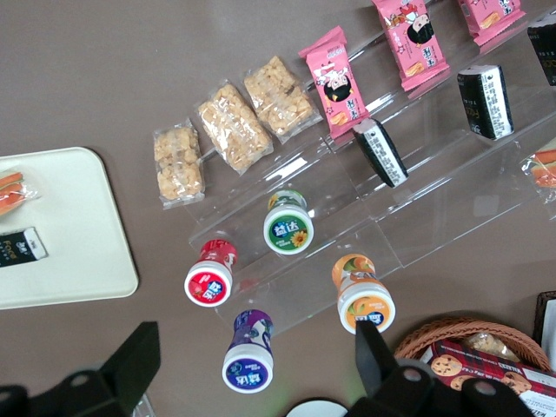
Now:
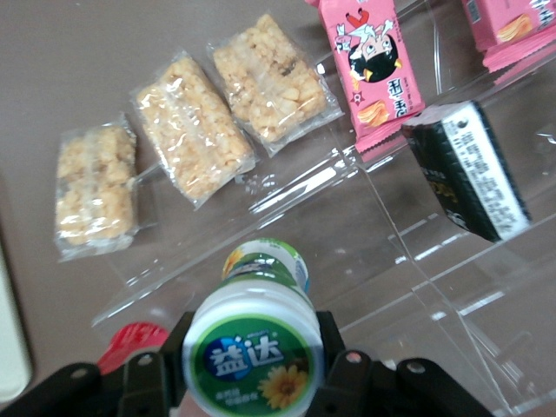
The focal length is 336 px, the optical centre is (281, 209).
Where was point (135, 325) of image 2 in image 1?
[214, 240]
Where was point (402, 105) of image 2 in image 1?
[355, 113]
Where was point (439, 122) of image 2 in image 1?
[362, 133]
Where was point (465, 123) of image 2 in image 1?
[374, 134]
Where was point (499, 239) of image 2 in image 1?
[393, 185]
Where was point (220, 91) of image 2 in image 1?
[250, 105]
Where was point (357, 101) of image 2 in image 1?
[329, 112]
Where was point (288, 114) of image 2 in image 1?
[292, 120]
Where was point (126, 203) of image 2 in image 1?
[198, 174]
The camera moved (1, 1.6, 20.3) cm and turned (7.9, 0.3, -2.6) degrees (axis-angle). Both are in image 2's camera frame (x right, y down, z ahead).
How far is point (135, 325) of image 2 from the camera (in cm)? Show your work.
Match in image 1: (214, 240)
Lens distortion: small
Without the rotation = (214, 240) rotated by (-7.9, -0.3, 2.6) degrees = (208, 284)
Parallax in x = 208 - 135 = 73 px
Pixels from centre = 208 - 281 = -73 px
Depth = (focal length * move right - pixels from centre * move ahead) / parallax = (336 * 1 - (-73) * 20.3) / 73 = (336 - (-1481.9)) / 73 = 1817.9 / 73 = 24.9 cm
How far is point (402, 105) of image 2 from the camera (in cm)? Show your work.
Match in image 1: (355, 113)
Lens distortion: small
Without the rotation = (355, 113) rotated by (-7.9, -0.3, 2.6) degrees = (354, 165)
Parallax in y = 165 - 105 = 60 px
Pixels from centre = 165 - 209 = -44 px
Depth = (focal length * move down - pixels from centre * move ahead) / parallax = (336 * 1.6 - (-44) * 20.3) / 60 = (537.6 - (-893.2)) / 60 = 1430.8 / 60 = 23.8 cm
